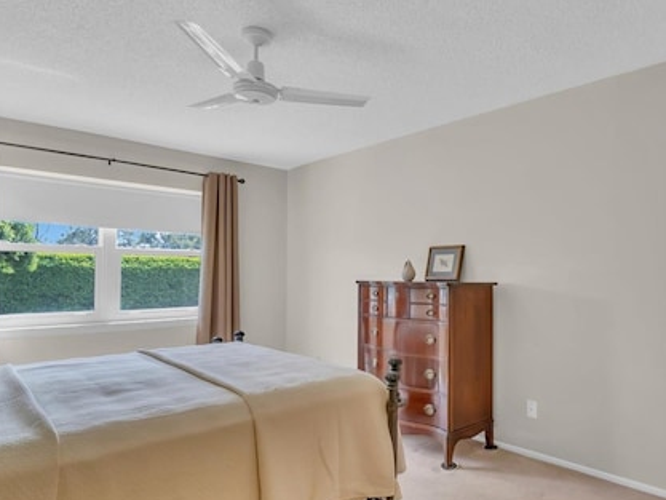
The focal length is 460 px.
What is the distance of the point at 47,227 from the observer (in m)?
4.41

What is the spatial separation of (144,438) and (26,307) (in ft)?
10.9

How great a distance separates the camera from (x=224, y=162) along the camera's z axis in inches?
205

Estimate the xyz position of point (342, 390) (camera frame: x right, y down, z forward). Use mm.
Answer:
(53, 627, 2050)

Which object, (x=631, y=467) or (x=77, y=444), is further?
(x=631, y=467)

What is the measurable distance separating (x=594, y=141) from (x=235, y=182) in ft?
11.6

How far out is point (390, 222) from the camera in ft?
13.8

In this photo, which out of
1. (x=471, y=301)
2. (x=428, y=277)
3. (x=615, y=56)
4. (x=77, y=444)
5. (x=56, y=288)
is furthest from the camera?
(x=56, y=288)

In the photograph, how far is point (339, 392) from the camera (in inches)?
80.1

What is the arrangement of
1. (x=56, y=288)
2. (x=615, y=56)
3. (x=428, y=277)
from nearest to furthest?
(x=615, y=56)
(x=428, y=277)
(x=56, y=288)

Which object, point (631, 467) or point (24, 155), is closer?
point (631, 467)

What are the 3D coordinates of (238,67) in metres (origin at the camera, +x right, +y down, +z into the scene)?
(-0.41, -0.83, 2.27)

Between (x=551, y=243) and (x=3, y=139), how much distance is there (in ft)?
13.9

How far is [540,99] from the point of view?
3.06 meters

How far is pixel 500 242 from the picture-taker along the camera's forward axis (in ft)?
10.7

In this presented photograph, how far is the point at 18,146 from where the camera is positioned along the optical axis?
164 inches

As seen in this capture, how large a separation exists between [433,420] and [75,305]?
11.0 ft

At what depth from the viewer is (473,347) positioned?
10.1 feet

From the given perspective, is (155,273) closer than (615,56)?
No

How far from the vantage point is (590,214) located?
2.74 meters

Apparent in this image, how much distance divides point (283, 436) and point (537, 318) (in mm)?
1992

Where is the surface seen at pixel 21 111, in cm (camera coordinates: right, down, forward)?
(-228, -102, 393)

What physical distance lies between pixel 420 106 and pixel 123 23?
1854 mm
